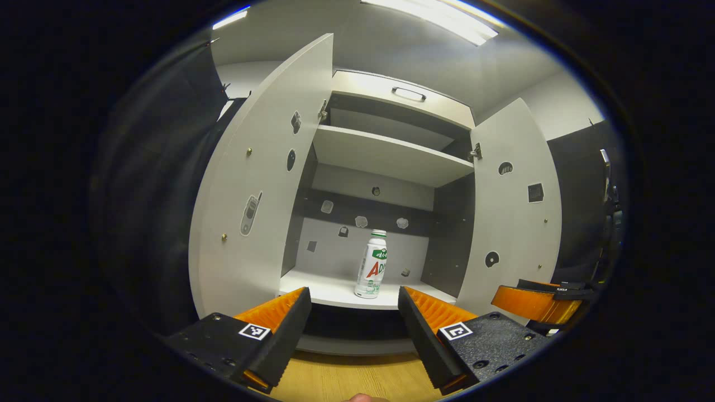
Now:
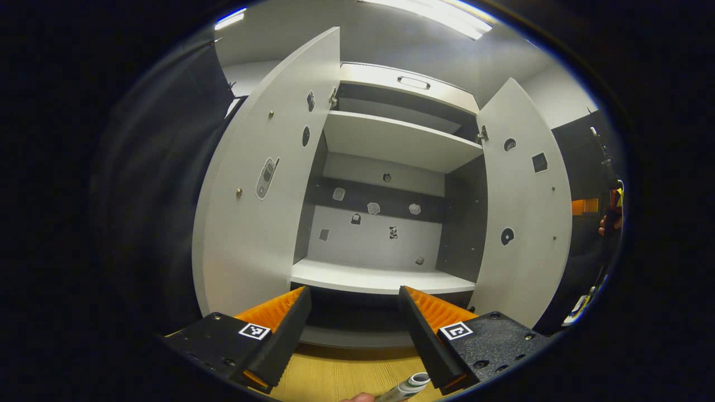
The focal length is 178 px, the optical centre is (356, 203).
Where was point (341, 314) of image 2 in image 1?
[328, 322]
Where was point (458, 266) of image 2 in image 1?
[442, 280]
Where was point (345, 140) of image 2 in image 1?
[334, 154]
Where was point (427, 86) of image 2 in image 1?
[422, 98]
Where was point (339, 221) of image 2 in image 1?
[327, 233]
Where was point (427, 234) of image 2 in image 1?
[413, 248]
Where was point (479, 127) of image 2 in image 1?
[473, 144]
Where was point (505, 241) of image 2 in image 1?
[489, 263]
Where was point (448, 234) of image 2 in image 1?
[435, 248]
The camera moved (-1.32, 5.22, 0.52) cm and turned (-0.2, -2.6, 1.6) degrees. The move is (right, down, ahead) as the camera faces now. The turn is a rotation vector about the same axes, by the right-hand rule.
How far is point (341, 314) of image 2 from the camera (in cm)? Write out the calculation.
Same point in image 1: (328, 322)
Lens distortion: too large to triangulate
Depth ≈ 50.1 cm
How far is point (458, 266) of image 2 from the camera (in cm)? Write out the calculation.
Same point in image 1: (442, 280)
Lens distortion: too large to triangulate
Depth ≈ 47.4 cm
